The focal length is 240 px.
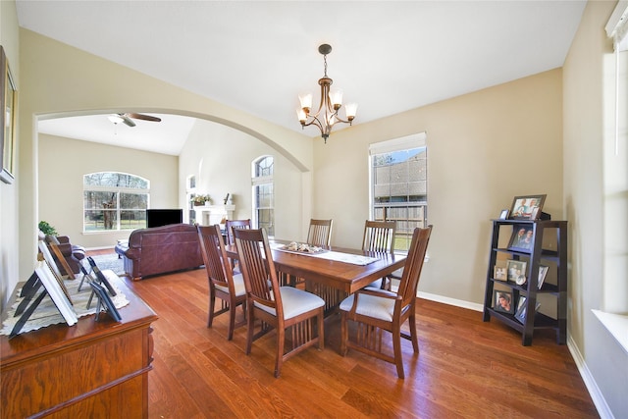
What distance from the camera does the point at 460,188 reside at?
2924mm

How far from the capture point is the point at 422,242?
5.74 feet

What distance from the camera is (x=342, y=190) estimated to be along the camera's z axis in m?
4.10

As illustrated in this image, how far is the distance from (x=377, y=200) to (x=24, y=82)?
12.8ft

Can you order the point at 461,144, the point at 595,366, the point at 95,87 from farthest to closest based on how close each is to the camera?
the point at 461,144 → the point at 95,87 → the point at 595,366

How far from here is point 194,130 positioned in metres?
7.72

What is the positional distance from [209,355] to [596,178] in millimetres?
3099

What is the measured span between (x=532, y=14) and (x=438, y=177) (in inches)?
65.8

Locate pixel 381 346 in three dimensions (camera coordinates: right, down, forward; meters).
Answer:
(0.58, 1.18, 2.06)

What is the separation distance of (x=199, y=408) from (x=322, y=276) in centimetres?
110

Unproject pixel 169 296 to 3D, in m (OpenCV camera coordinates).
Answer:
(-1.95, 1.18, 3.24)

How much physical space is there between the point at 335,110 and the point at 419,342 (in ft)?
7.31

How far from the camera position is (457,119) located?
2949mm

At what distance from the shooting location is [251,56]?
2.29m

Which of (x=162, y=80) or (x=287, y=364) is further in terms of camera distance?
(x=162, y=80)

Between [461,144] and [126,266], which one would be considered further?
[126,266]

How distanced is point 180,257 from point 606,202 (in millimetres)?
5215

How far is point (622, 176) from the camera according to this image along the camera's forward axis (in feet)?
4.70

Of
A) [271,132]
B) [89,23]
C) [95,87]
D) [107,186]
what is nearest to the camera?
[89,23]

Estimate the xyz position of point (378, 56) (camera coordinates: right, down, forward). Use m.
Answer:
(0.60, -1.44, 2.26)

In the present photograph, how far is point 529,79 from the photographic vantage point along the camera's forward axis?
2.50 m

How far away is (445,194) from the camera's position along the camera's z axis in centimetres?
303

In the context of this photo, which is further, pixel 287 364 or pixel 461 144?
pixel 461 144
